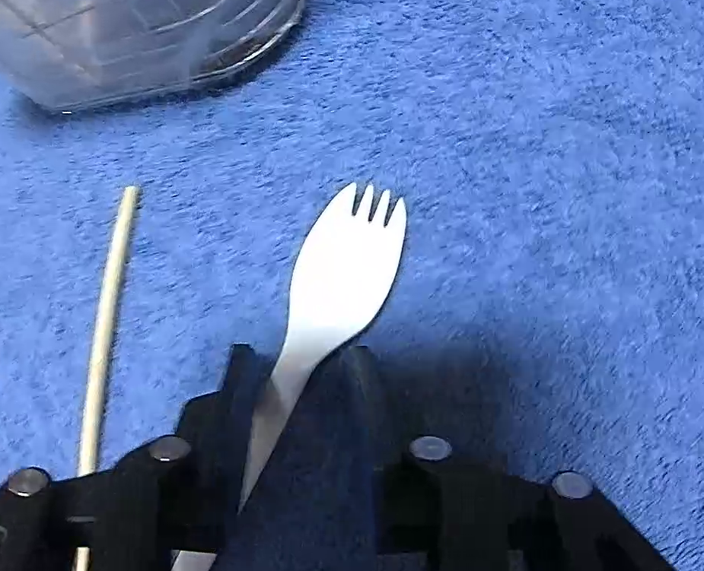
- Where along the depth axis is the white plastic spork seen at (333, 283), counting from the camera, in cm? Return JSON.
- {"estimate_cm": 13}
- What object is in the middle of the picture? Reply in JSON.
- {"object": "white spork"}
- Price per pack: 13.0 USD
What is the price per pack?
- The price per pack is 13.0 USD.
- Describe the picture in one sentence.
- A black gripper is over a white spork lying on a blue fuzzy cloth, with a thin pale stick to the left and part of a clear container at the top left.
